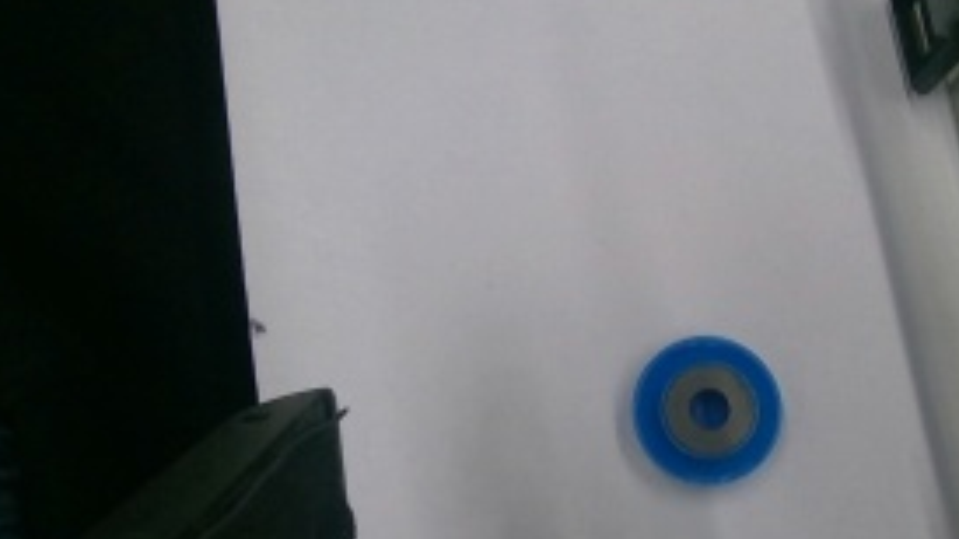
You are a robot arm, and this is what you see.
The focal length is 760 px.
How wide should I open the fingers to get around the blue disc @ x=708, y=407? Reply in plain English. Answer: Side to side, the width of the blue disc @ x=708, y=407 is about 2.8 cm.
